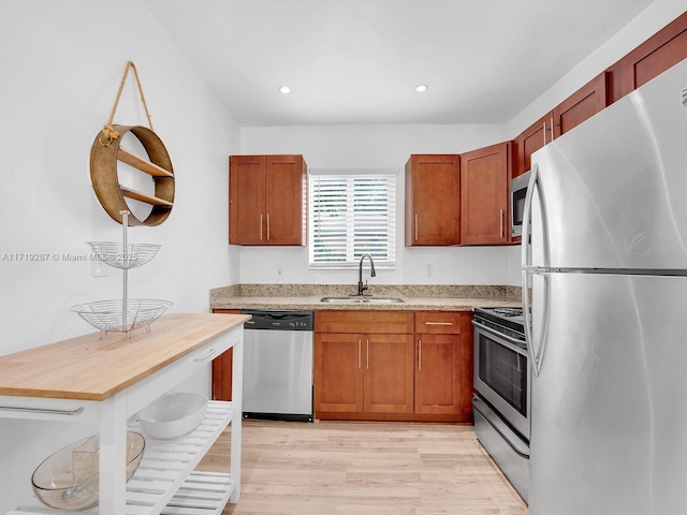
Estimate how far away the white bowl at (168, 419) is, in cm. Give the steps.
Edge pixels: (140, 424), (207, 402)
True span ≈ 34.3 cm
Span in the image = √((207 - 140)² + (424 - 402)²) = 71 px
Focal length ≈ 330 px
Depth = focal length × true span / span in the image = 330 × 34.3 / 71 = 159.4 cm
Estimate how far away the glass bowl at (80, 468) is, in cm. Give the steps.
Edge pixels: (36, 495), (145, 440)
True span ≈ 38.9 cm
Span in the image = √((145 - 36)² + (495 - 440)²) = 122 px
Depth = focal length × true span / span in the image = 330 × 38.9 / 122 = 105.2 cm
